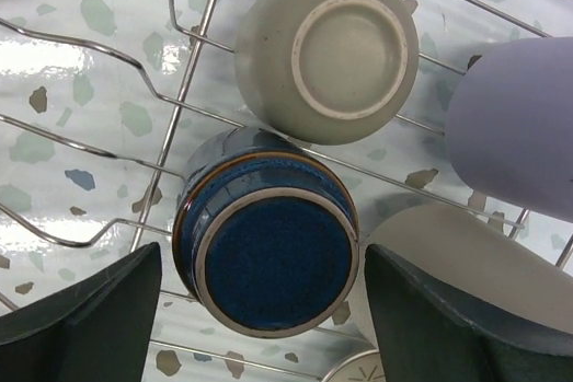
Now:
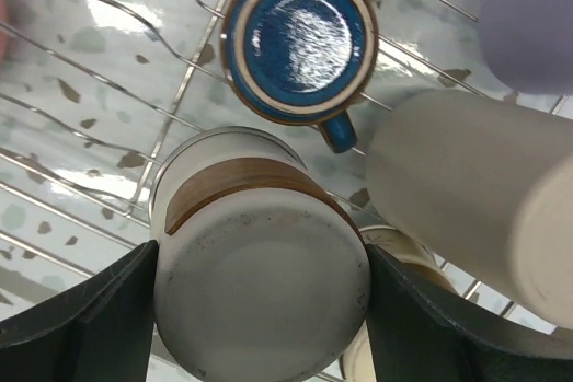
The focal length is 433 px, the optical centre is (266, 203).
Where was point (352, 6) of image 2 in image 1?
[329, 217]
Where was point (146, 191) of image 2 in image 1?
hidden
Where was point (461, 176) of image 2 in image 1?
hidden
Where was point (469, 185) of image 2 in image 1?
out of view
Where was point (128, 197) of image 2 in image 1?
hidden
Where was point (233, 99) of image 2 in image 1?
hidden
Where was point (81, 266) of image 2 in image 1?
out of view
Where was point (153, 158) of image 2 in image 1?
hidden
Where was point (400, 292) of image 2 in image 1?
on the gripper
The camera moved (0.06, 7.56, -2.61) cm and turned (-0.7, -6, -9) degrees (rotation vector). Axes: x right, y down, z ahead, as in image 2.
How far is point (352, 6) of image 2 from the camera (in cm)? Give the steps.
Match in image 1: (329, 217)
Lens distortion: small
Corrected for the turn = (329, 217) rotated by (0.7, 6, 9) degrees = (373, 225)
Parallax in y = 225 - 6 = 219 px
Pixels from centre = 225 - 203 = 22 px
Depth = (focal length * move down - pixels from centre * move ahead) / parallax = (433 * 7.56 - 22 * (-2.61)) / 219 = (3273.48 - (-57.42)) / 219 = 3330.9 / 219 = 15.2 cm
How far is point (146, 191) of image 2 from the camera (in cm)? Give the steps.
Match in image 1: hidden, so can't triangulate
Estimated depth ~ 28.8 cm
